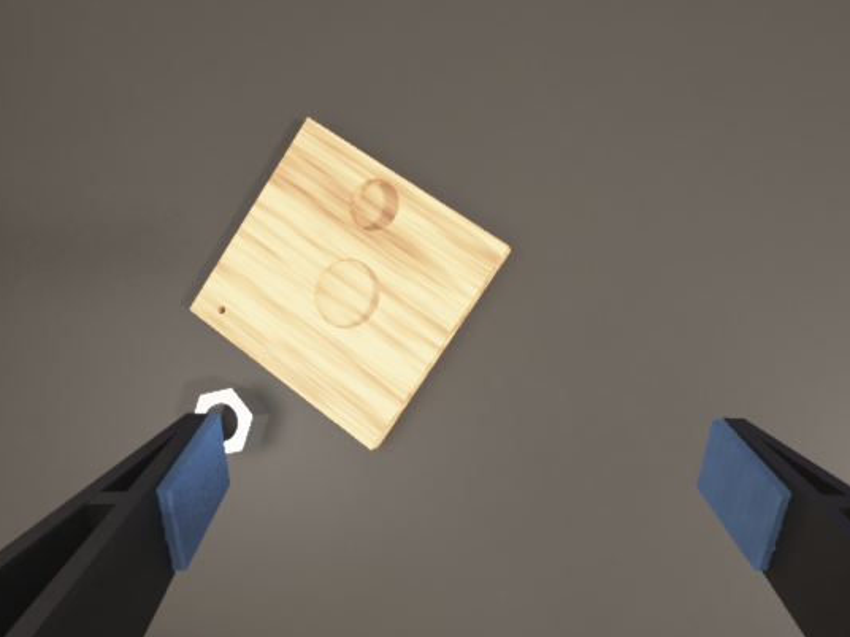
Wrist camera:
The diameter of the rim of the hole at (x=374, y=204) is 3 centimeters.
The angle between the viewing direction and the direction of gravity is 16 degrees.
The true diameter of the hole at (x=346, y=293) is 4 centimeters.
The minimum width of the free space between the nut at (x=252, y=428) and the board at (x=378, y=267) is 2 centimeters.
